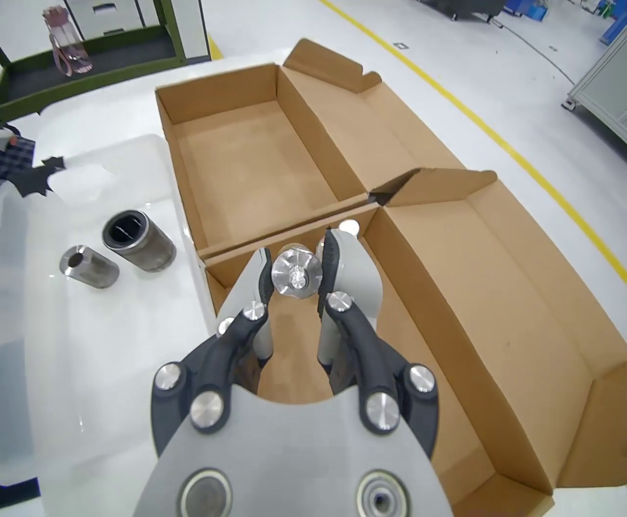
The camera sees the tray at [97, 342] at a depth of twenty-seven centimetres.
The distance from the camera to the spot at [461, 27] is two hundred thirty-seven centimetres.
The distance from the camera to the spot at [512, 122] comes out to one hundred fifty-eight centimetres.
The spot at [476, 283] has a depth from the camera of twenty-seven centimetres.
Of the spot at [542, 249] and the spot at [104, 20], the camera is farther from the spot at [104, 20].
